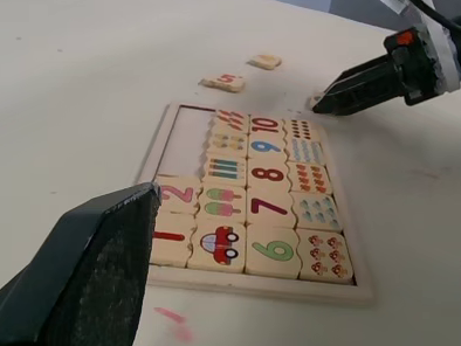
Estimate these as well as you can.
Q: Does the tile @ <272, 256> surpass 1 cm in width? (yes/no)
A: yes
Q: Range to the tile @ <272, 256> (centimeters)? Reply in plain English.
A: Roughly 23.5 cm from the viewpoint.
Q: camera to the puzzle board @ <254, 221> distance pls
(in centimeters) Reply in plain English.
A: 25.7 cm.
